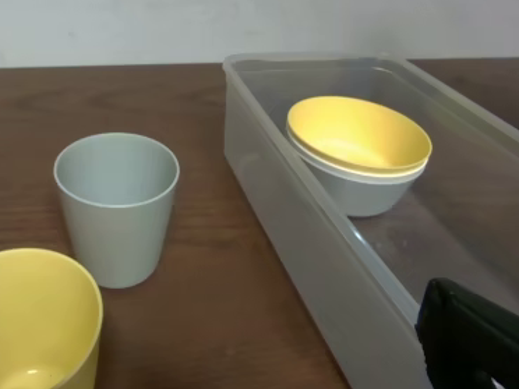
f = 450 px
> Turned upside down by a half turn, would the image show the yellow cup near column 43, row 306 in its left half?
no
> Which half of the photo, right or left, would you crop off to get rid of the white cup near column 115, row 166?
left
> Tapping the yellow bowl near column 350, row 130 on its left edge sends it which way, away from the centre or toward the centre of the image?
away from the centre
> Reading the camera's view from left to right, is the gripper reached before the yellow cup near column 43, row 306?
no
